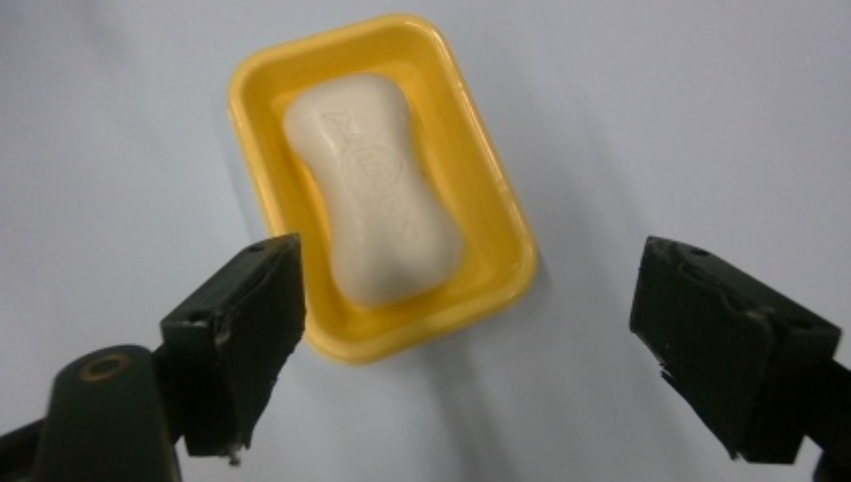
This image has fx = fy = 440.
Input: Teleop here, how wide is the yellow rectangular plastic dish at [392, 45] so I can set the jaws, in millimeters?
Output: About 90 mm across.
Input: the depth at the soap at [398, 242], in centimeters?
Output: 15.6 cm, roughly.
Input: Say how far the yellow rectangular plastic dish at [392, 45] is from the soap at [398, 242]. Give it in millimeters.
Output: Best guess: 91 mm.
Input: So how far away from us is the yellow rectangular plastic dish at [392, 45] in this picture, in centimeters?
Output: I'd say 18.8 cm.
